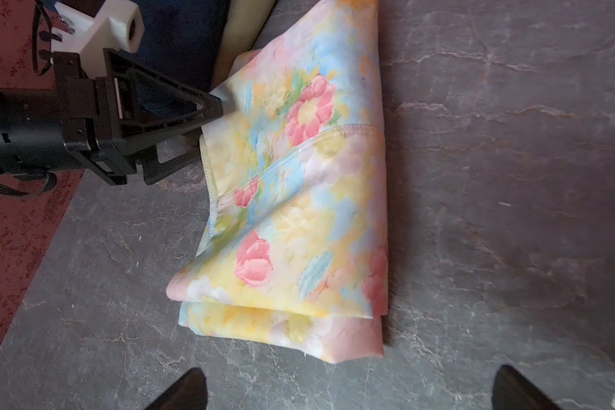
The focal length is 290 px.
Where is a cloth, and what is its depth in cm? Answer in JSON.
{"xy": [284, 280], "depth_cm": 18.2}
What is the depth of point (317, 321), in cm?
17.3
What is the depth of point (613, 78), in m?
0.16
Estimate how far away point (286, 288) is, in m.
0.18
